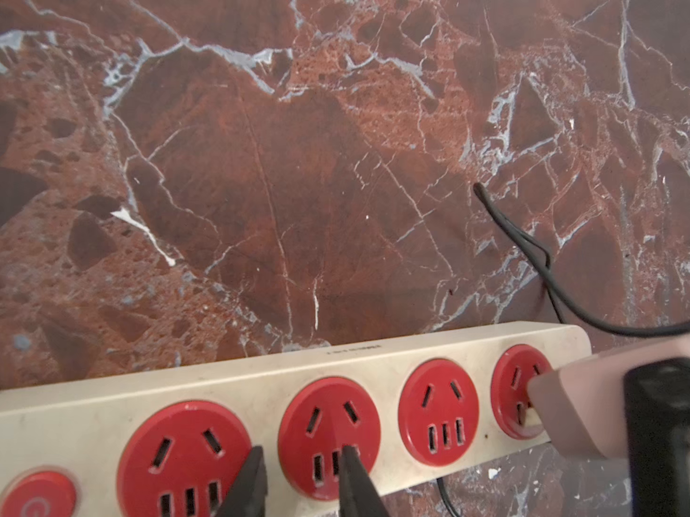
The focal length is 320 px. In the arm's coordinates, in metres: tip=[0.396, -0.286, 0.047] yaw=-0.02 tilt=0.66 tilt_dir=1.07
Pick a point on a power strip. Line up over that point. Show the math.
Power strip: pixel (22, 481)
Going straight down, the gripper lands at: (294, 456)
Error right in the image ≈ -0.069 m
Error up in the image ≈ 0.003 m
Image right, in the arm's axes = (cos(yaw), sin(yaw)) = (cos(-0.02), sin(-0.02)) = (1.000, -0.020)
Image up, in the arm's axes = (-sin(yaw), cos(yaw)) = (0.020, 1.000)
Move = error right × image right + error up × image up = -0.069 × (1.000, -0.020) + 0.003 × (0.020, 1.000) = (-0.069, 0.004) m
Target = tip + move = (0.396, -0.286) + (-0.069, 0.004) = (0.327, -0.282) m
Distance to move = √((-0.069)² + 0.004²) = 0.069 m
Lined up before moving (within 0.02 m)? 0.069 ≥ 0.02, so no
